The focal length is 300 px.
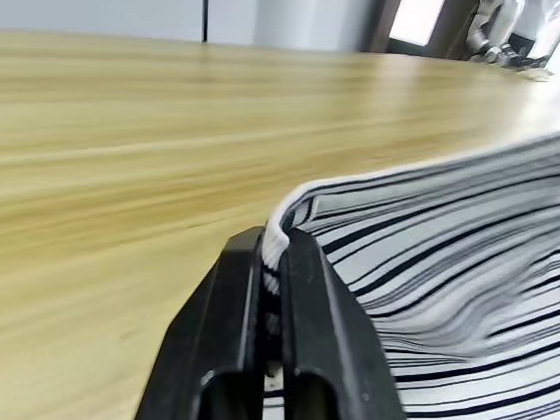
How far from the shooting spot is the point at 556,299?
0.185 metres

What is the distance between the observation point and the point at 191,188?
292mm

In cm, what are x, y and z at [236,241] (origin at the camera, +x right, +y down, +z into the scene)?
(-1.2, 0.9, 8.2)

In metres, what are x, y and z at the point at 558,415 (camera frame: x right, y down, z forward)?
(0.139, 0.103, 0.143)

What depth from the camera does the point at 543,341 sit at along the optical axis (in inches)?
6.81

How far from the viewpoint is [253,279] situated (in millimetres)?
67

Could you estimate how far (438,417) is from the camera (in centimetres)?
13.7

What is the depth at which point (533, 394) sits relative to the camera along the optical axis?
0.151 m

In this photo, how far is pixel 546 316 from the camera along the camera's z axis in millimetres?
181

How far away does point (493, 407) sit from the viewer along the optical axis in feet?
0.471

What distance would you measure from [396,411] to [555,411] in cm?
16.9

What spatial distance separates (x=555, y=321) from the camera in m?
0.180

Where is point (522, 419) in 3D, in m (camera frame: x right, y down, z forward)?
(0.118, 0.102, 0.141)

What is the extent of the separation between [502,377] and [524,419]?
0.020m
